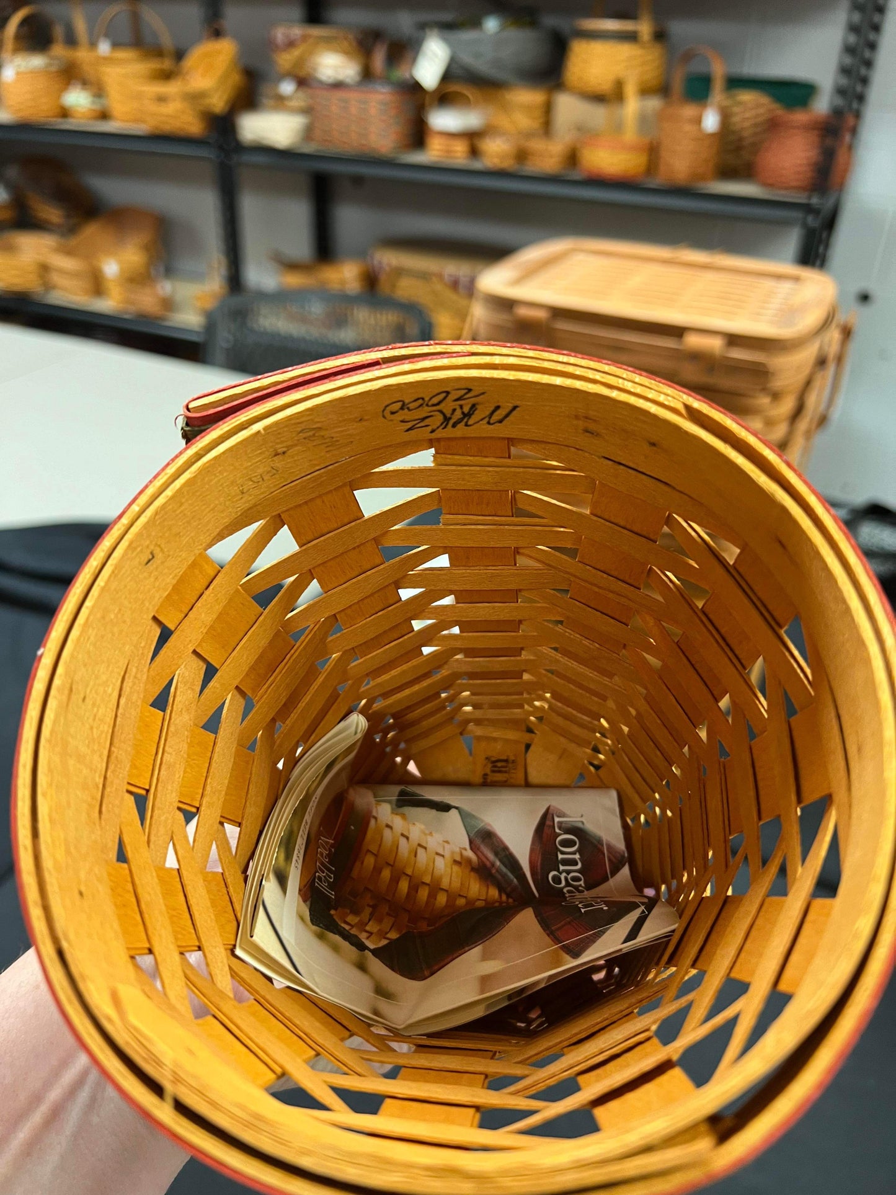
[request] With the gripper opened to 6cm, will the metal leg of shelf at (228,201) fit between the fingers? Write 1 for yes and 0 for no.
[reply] 1
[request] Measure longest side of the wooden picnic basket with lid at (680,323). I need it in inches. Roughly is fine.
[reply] About 19in.
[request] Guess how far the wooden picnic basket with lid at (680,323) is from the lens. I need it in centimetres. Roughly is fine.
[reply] About 141cm.
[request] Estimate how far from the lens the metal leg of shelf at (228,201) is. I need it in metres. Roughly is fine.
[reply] About 2.47m.
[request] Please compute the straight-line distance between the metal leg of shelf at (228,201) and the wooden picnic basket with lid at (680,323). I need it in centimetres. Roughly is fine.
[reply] About 142cm.
